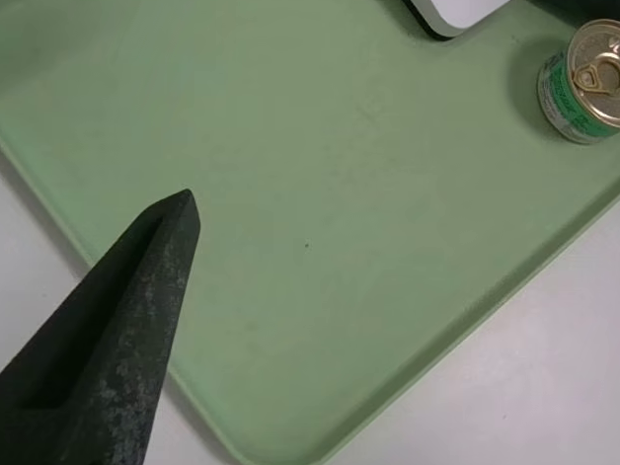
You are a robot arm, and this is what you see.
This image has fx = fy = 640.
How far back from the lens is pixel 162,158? roughly 31.9cm
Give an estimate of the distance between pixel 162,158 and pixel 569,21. roughly 26.2cm
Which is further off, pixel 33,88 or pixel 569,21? pixel 569,21
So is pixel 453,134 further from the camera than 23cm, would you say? yes
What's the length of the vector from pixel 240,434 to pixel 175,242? roughly 21.4cm
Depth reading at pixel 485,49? roughly 36.8cm
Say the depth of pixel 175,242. roughly 11.0cm
